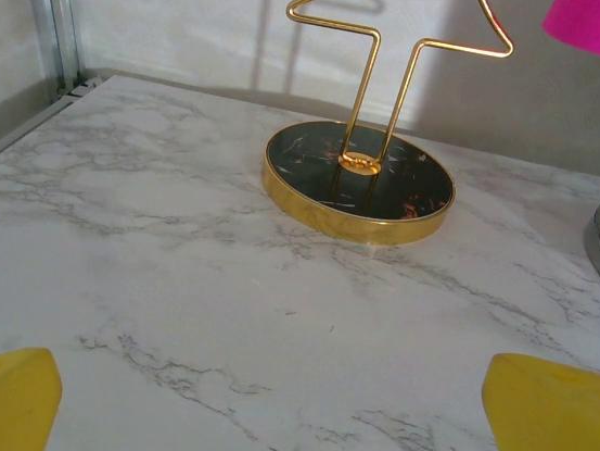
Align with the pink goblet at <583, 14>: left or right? Right
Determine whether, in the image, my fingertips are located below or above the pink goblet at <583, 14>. Below
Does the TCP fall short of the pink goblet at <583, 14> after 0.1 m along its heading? Yes
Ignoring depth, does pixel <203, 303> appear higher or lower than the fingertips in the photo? Higher
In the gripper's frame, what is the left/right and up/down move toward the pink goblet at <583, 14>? Right by 0.165 m, up by 0.067 m
